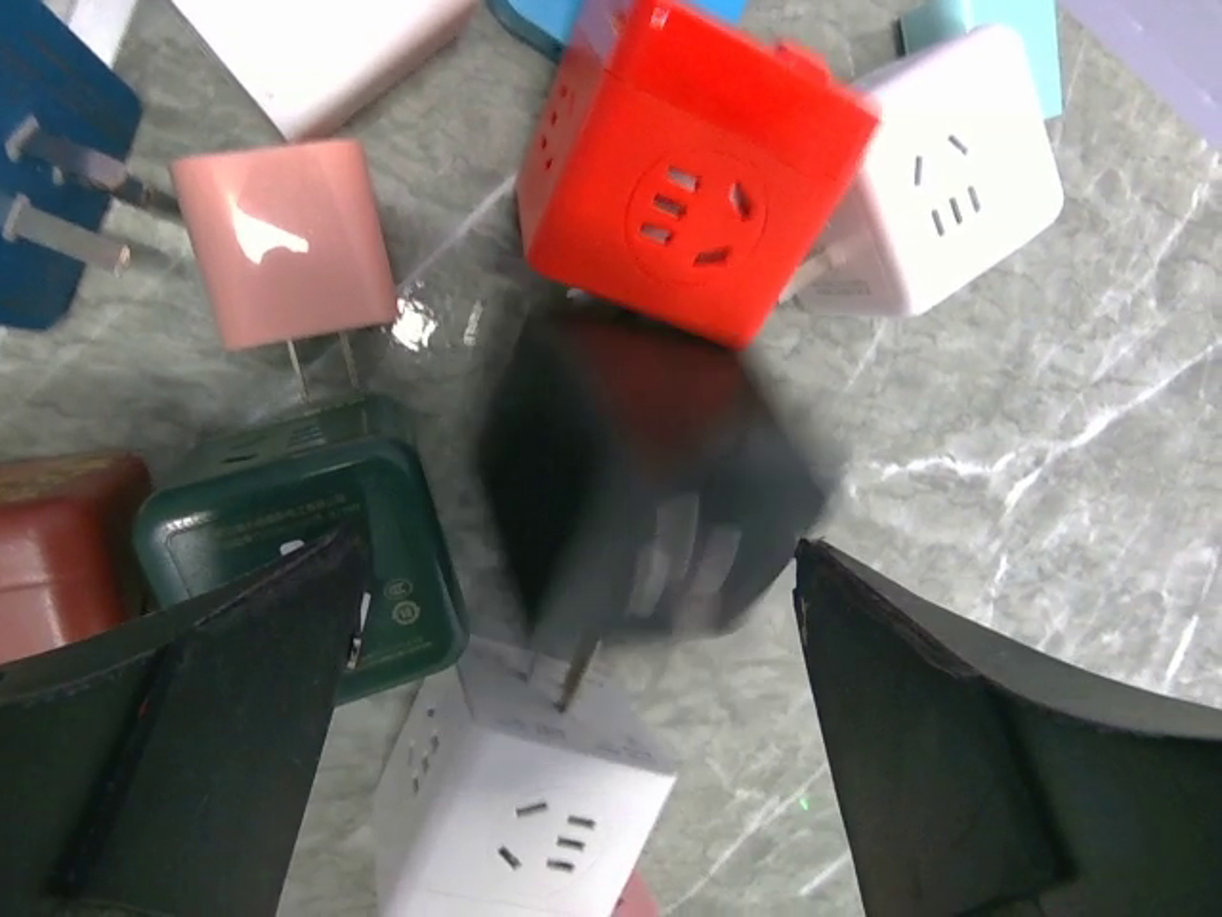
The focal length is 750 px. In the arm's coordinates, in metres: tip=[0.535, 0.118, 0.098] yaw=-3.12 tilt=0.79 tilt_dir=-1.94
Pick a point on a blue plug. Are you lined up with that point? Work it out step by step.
Blue plug: at (48, 163)
Where the gripper would land, going straight down: (510, 493)
Error right in the picture ≈ -0.094 m
Error up in the picture ≈ 0.075 m
Picture right, in the arm's axes = (cos(yaw), sin(yaw)) = (cos(-3.12), sin(-3.12)) = (-1.000, -0.022)
Picture up, in the arm's axes = (-sin(yaw), cos(yaw)) = (0.022, -1.000)
Move = error right × picture right + error up × picture up = -0.094 × (-1.000, -0.022) + 0.075 × (0.022, -1.000) = (0.096, -0.073) m
Target = tip + move = (0.535, 0.118) + (0.096, -0.073) = (0.631, 0.045) m
Length of the move = √(0.096² + (-0.073)²) = 0.121 m
Lined up (within 0.02 m)? 0.121 ≥ 0.02, so no
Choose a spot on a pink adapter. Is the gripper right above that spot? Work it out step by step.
Pink adapter: at (287, 239)
Where the gripper would land, going straight down: (510, 493)
Error right in the picture ≈ -0.053 m
Error up in the picture ≈ 0.063 m
Picture right, in the arm's axes = (cos(yaw), sin(yaw)) = (cos(-3.12), sin(-3.12)) = (-1.000, -0.022)
Picture up, in the arm's axes = (-sin(yaw), cos(yaw)) = (0.022, -1.000)
Move = error right × picture right + error up × picture up = -0.053 × (-1.000, -0.022) + 0.063 × (0.022, -1.000) = (0.054, -0.062) m
Target = tip + move = (0.535, 0.118) + (0.054, -0.062) = (0.589, 0.056) m
Length of the move = √(0.054² + (-0.062)²) = 0.082 m
Lined up (within 0.02 m)? 0.082 ≥ 0.02, so no
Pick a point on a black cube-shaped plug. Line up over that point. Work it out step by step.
Black cube-shaped plug: at (640, 478)
Where the gripper would land, going straight down: (510, 493)
Error right in the picture ≈ 0.007 m
Error up in the picture ≈ 0.017 m
Picture right, in the arm's axes = (cos(yaw), sin(yaw)) = (cos(-3.12), sin(-3.12)) = (-1.000, -0.022)
Picture up, in the arm's axes = (-sin(yaw), cos(yaw)) = (0.022, -1.000)
Move = error right × picture right + error up × picture up = 0.007 × (-1.000, -0.022) + 0.017 × (0.022, -1.000) = (-0.007, -0.017) m
Target = tip + move = (0.535, 0.118) + (-0.007, -0.017) = (0.528, 0.101) m
Length of the move = √((-0.007)² + (-0.017)²) = 0.018 m
Lined up already (within 0.02 m)? 0.018 < 0.02, so yes
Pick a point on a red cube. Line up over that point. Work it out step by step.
Red cube: at (697, 163)
Where the gripper would land, going straight down: (510, 493)
Error right in the picture ≈ 0.028 m
Error up in the picture ≈ 0.077 m
Picture right, in the arm's axes = (cos(yaw), sin(yaw)) = (cos(-3.12), sin(-3.12)) = (-1.000, -0.022)
Picture up, in the arm's axes = (-sin(yaw), cos(yaw)) = (0.022, -1.000)
Move = error right × picture right + error up × picture up = 0.028 × (-1.000, -0.022) + 0.077 × (0.022, -1.000) = (-0.026, -0.078) m
Target = tip + move = (0.535, 0.118) + (-0.026, -0.078) = (0.509, 0.040) m
Length of the move = √((-0.026)² + (-0.078)²) = 0.082 m
Lined up already (within 0.02 m)? 0.082 ≥ 0.02, so no
